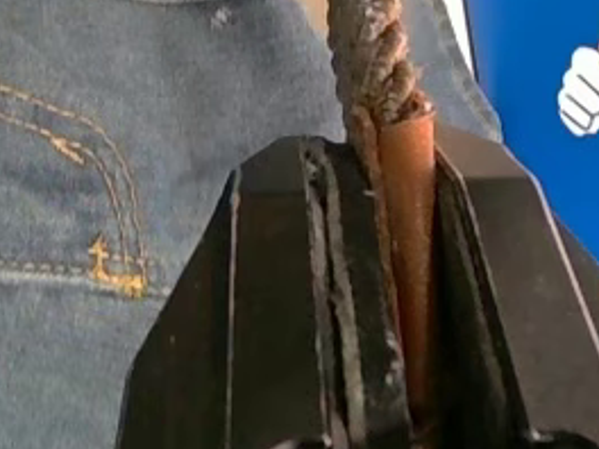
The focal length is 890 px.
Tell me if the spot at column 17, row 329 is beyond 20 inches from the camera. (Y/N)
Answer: N
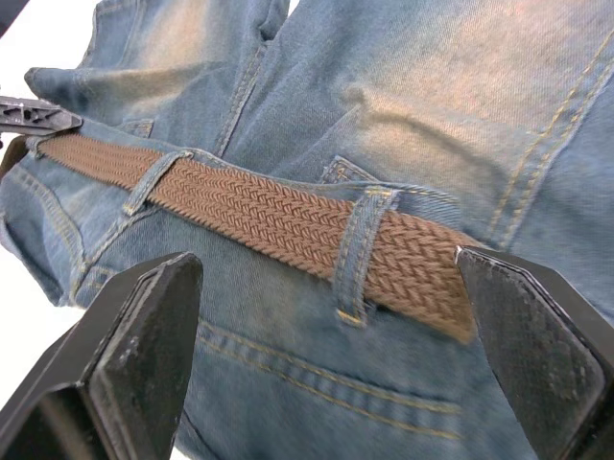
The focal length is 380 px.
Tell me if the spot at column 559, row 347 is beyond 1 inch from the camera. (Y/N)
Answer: Y
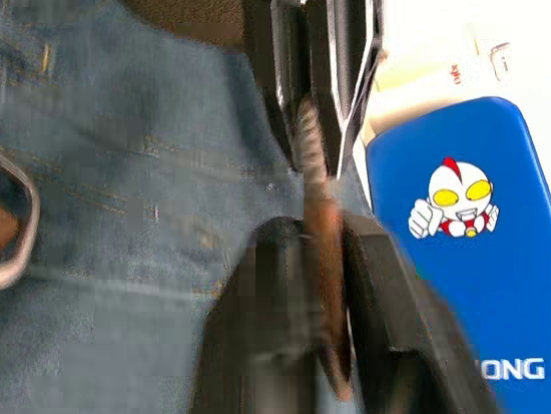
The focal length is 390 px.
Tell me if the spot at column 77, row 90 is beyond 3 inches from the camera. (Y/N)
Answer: Y
